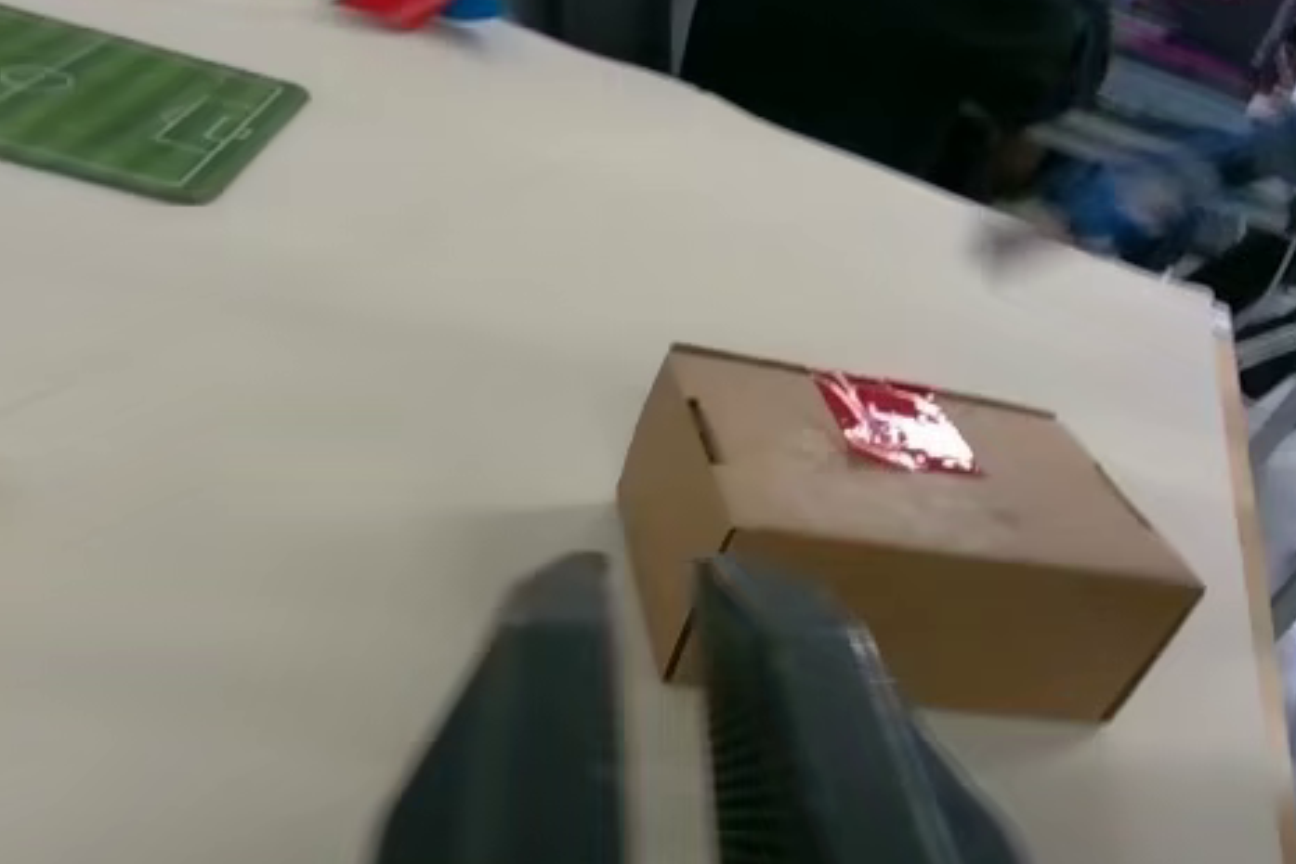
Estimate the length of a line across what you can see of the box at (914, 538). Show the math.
Physical size ≈ 15.5 cm
Opposite edges: (618, 508), (1187, 566)
Size in the image = sqrt((1187 - 618)^2 + (566 - 508)^2) = 572 px
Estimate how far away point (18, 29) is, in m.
0.515
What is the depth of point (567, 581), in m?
0.088
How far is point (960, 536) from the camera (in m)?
0.274
